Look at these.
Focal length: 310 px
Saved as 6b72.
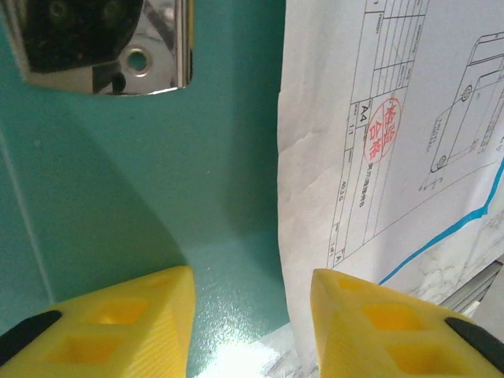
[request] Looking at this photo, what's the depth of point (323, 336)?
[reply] 7.9 centimetres
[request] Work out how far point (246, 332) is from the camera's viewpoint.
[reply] 13.1 centimetres
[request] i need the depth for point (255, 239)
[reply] 10.6 centimetres
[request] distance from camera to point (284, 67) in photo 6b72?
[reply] 7.6 centimetres
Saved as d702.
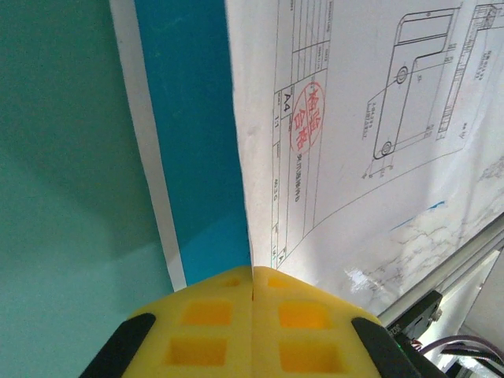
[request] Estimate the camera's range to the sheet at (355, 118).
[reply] 13.2 centimetres
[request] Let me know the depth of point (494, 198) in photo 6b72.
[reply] 26.9 centimetres
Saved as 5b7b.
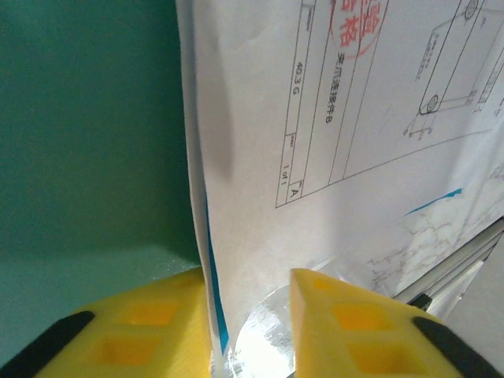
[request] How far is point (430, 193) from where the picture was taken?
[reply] 19.2 centimetres
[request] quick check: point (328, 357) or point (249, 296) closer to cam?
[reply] point (328, 357)
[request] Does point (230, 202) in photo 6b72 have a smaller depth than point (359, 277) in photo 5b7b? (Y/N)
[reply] Y
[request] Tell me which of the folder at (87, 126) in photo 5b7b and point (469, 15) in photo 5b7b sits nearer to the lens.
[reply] the folder at (87, 126) in photo 5b7b
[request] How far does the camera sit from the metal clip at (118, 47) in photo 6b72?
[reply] 5.7 centimetres
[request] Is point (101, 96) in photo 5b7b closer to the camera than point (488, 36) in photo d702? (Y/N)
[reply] Y
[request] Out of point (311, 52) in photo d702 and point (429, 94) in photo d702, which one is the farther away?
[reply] point (429, 94) in photo d702
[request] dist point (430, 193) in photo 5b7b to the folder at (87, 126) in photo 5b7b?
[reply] 19.6 centimetres
